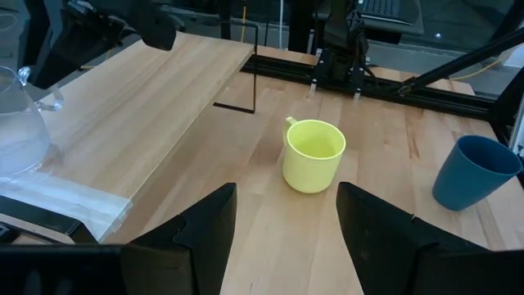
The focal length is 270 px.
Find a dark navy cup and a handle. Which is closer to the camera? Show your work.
Dark navy cup: at (481, 173), depth ≈ 35.1 cm
Handle: at (24, 72), depth ≈ 22.2 cm
Depths: 22.2 < 35.1
Answer: handle
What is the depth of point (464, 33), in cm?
264.3
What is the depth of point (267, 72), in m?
0.725
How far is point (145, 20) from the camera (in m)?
0.217
